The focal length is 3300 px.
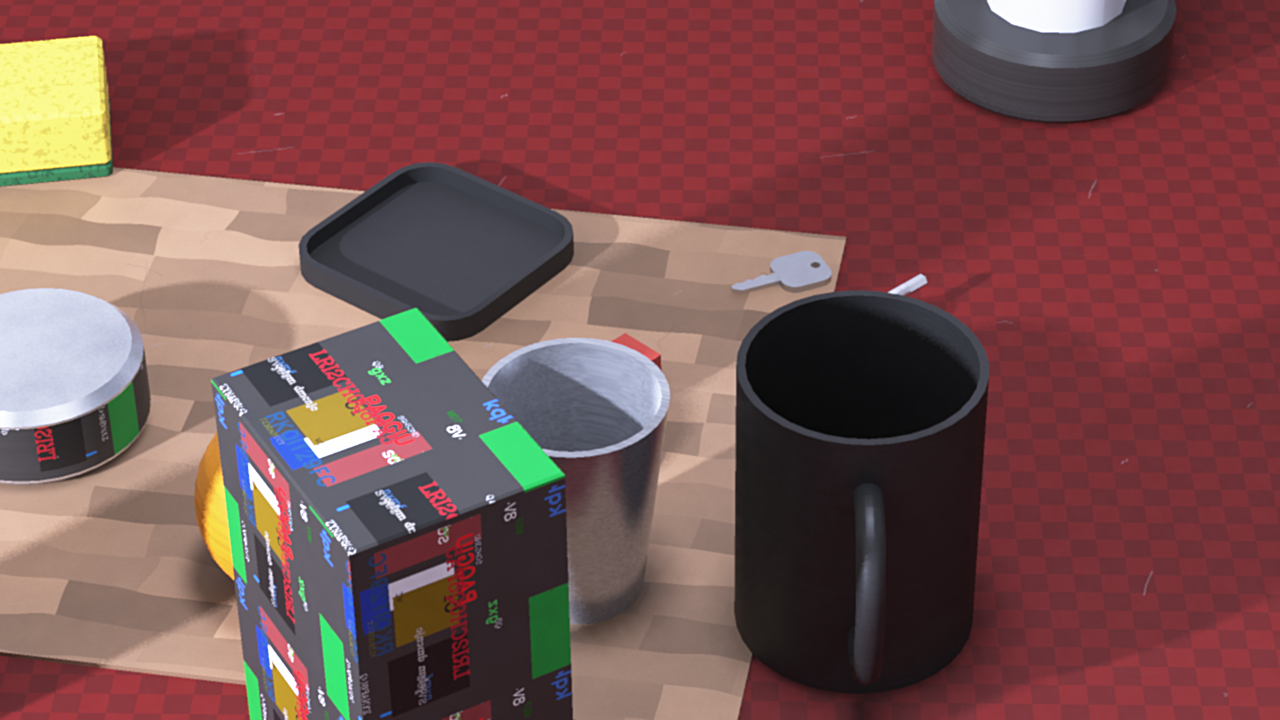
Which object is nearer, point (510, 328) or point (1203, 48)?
point (510, 328)

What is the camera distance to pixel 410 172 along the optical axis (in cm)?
138.4

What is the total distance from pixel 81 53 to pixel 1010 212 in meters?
0.402

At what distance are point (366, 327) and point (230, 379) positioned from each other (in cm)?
4.8

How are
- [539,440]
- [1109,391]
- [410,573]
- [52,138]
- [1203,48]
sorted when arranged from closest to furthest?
[410,573] → [539,440] → [1109,391] → [52,138] → [1203,48]

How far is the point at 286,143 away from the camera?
1.422 metres

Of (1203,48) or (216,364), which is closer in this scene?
(216,364)

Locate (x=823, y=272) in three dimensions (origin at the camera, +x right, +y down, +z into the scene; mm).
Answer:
(74, -35, 1335)

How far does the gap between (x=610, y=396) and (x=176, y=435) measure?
19.0 centimetres

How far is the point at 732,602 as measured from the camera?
1.182m

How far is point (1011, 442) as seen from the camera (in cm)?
125.5

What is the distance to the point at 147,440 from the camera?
1.259m

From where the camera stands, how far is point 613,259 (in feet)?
4.424

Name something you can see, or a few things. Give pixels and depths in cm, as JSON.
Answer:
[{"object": "tray", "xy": [437, 249], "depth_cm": 135.0}, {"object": "cup", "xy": [599, 483], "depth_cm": 112.4}]

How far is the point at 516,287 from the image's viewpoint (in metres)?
1.319

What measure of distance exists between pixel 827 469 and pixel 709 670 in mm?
107

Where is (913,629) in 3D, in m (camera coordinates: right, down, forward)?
(0.094, 0.092, 1.130)

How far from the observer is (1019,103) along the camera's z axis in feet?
4.660
